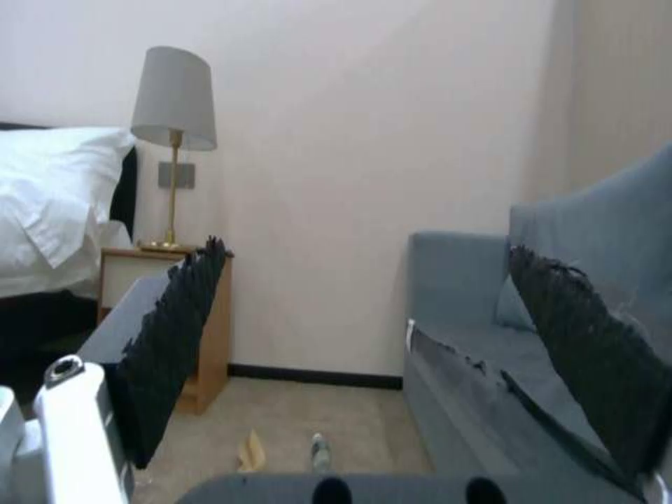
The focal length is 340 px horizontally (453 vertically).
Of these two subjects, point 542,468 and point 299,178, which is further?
point 299,178

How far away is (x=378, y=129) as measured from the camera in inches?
65.02

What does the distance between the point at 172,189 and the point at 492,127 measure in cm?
147.5

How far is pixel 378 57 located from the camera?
1.644 m

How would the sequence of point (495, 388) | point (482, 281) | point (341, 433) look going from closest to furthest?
point (495, 388)
point (341, 433)
point (482, 281)

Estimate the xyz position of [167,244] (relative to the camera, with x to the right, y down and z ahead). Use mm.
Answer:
(-652, -27, 1311)

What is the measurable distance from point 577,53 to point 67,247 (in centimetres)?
216.1

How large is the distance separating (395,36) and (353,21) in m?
0.211

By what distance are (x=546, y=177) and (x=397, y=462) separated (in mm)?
1261

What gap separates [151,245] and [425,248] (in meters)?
1.116

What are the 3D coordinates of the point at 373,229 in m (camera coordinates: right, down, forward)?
(0.179, -0.090, 1.652)

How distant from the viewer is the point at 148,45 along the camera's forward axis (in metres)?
1.648

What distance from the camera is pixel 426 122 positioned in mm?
1648

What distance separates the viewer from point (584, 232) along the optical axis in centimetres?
113.4

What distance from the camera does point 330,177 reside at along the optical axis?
165.8cm

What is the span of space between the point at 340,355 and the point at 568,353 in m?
1.590

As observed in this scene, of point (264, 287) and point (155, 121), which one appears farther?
point (264, 287)

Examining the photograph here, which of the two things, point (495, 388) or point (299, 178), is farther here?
point (299, 178)

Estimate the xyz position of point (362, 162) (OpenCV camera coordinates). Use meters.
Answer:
(0.126, -0.335, 1.655)

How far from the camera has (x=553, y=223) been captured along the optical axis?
1267 millimetres

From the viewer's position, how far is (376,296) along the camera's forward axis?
1.648 m

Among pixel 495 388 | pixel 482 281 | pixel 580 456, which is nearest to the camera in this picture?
pixel 580 456

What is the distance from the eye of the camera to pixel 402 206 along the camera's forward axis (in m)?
1.650
